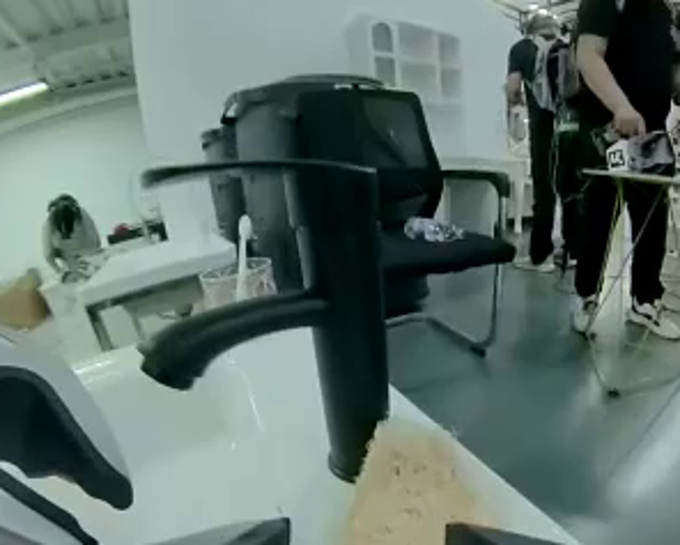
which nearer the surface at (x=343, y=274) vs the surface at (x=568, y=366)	surface at (x=343, y=274)
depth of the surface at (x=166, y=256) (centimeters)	113
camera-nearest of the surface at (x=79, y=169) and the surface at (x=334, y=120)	surface at (x=334, y=120)
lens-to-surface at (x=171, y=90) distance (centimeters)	157
